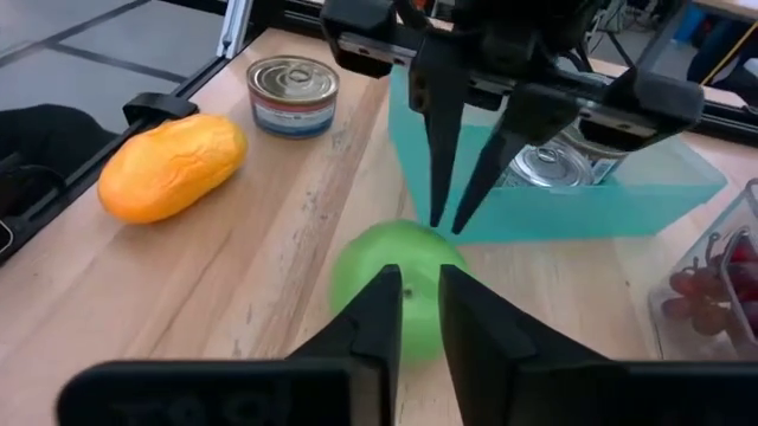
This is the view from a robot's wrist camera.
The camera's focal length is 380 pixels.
Input: A robot computes the horizontal offset from the yellow-orange oblong fruit located at column 174, row 161 to the green apple in image pixels, with x increasing rightward. Is that offset positive or negative? Format: JSON
Output: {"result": "positive"}
Input: From the camera's view, which side of the green apple should I push, left or right, to slide it toward the yellow-orange oblong fruit located at column 174, row 161? Format: JSON
Output: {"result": "right"}
Input: Cropping away the lower part of the picture bit by bit, which of the yellow-orange oblong fruit located at column 174, row 161 or the green apple is the last to remain? Format: JSON
Output: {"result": "the yellow-orange oblong fruit"}
